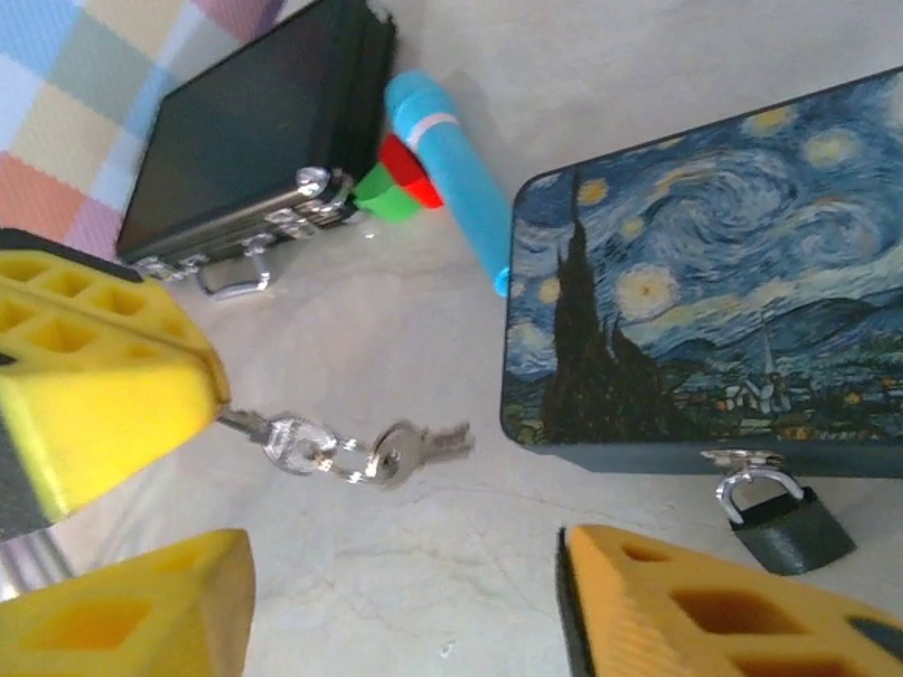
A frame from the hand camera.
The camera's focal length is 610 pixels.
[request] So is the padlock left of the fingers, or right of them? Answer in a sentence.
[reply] With respect to the fingers, the padlock is located on the right.
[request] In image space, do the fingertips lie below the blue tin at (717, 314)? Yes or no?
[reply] Yes.
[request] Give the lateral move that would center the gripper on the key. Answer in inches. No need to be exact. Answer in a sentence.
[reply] I need to move sideways to line up with the key, and the move is 1 inch left.
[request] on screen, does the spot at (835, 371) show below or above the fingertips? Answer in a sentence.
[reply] In the image, the spot at (835, 371) is above the fingertips.
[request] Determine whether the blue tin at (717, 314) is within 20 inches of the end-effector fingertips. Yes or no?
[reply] yes
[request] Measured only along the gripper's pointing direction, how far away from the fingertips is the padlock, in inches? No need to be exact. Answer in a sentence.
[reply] The padlock lies ahead of the gripper tips, along the gripper axis, by 4 inches.
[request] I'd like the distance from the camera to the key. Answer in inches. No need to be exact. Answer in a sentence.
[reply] The z-distance from the camera to the key is 5 inches.
